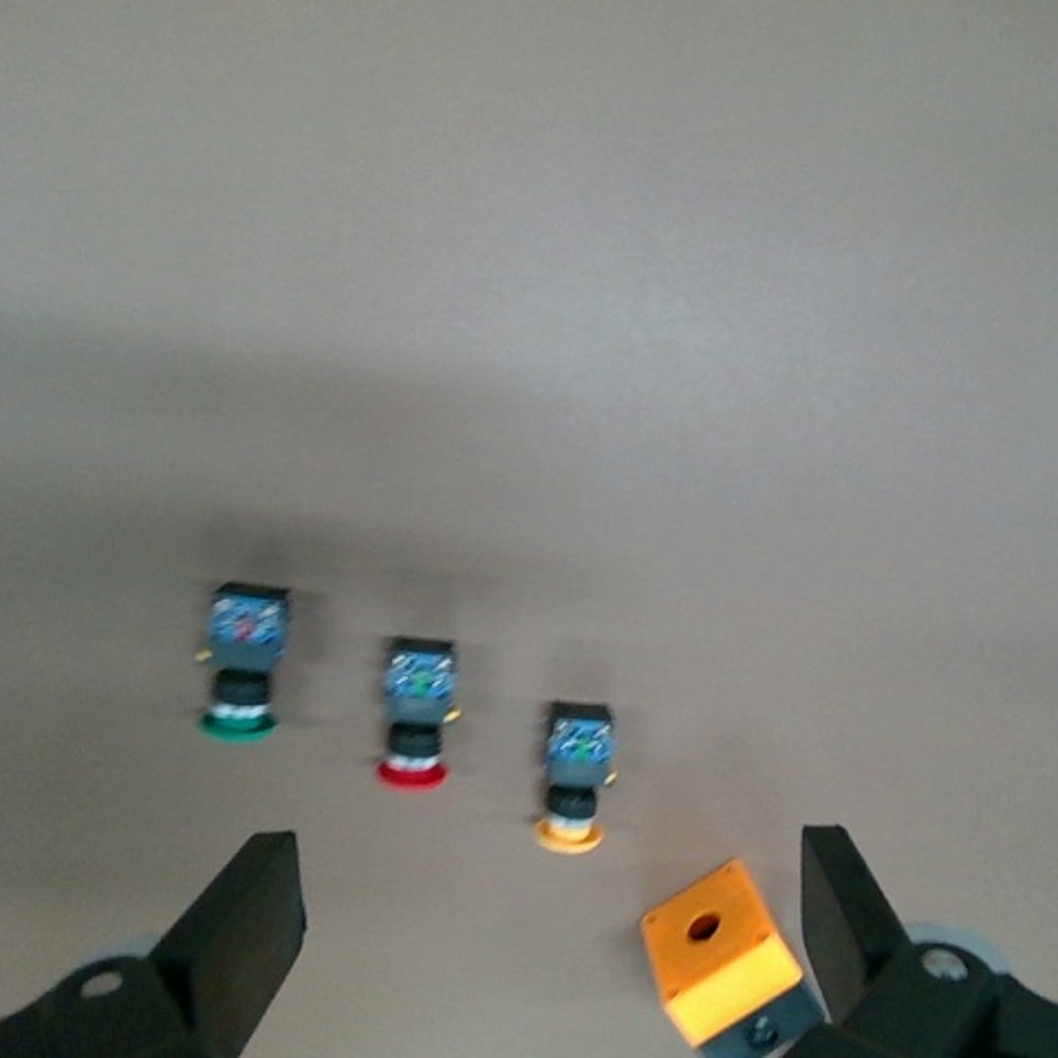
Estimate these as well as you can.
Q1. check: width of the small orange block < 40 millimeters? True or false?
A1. False

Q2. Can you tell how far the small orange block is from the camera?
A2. About 456 millimeters

